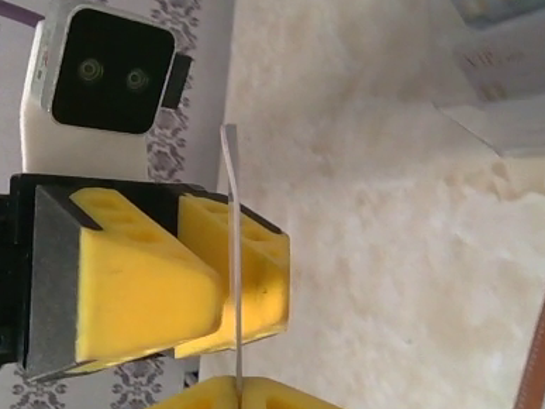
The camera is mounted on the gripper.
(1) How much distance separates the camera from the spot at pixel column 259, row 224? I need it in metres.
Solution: 0.188
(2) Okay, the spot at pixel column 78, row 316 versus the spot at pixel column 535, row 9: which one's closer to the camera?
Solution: spot at pixel column 78, row 316
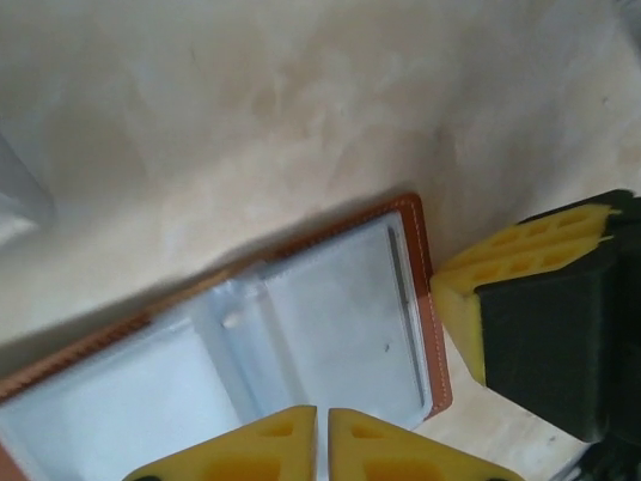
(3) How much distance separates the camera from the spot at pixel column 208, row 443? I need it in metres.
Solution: 0.072
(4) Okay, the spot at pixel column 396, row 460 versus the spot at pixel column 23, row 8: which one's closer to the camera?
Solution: spot at pixel column 396, row 460
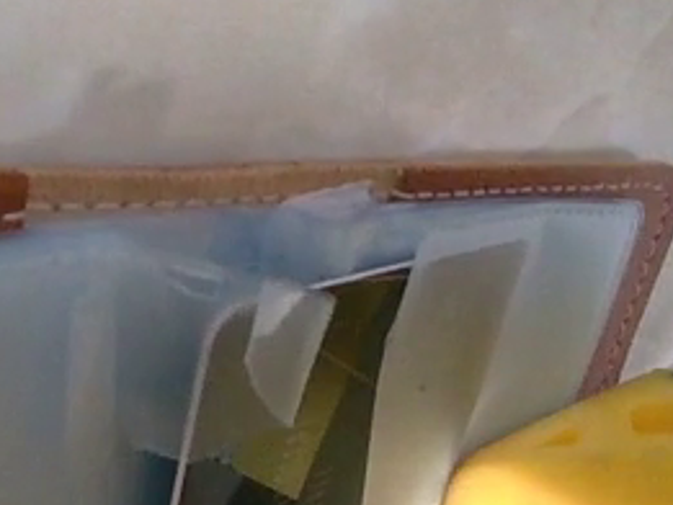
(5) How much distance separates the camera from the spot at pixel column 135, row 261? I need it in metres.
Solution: 0.078
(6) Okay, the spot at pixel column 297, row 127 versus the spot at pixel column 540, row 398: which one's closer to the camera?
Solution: spot at pixel column 297, row 127
